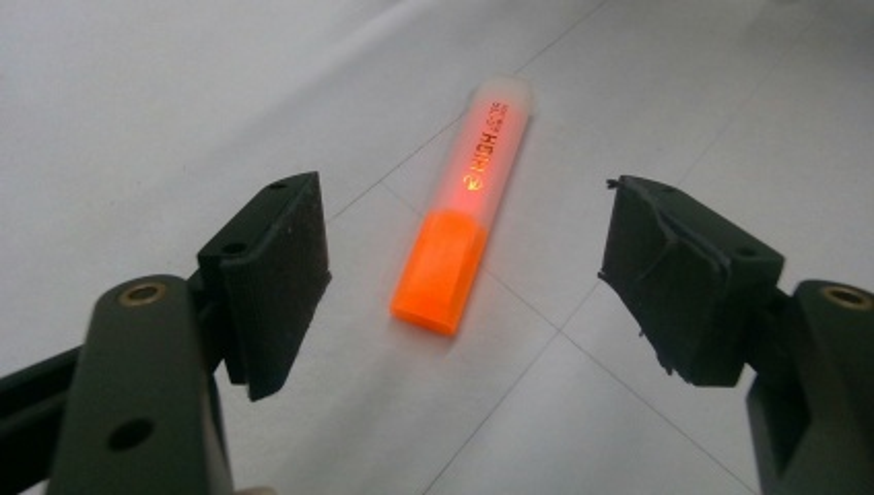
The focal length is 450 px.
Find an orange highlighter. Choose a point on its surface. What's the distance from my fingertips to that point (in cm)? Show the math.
Where the fingertips would meet: pixel (456, 228), depth ≈ 10.8 cm
Orange highlighter: pixel (431, 291), depth ≈ 15.1 cm
Ahead = object depth - fingertip depth = 15.1 - 10.8 = 4.3 cm
Right of the fingertips ≈ -0.7 cm
Down from the fingertips ≈ 1.9 cm
Straight-line distance = sqrt(ahead^2 + right^2 + down^2) = sqrt(4.3^2 + (-0.7)^2 + 1.9^2) = 4.8 cm
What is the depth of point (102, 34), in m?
0.22
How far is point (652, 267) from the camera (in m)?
0.09
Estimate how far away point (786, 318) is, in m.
0.07
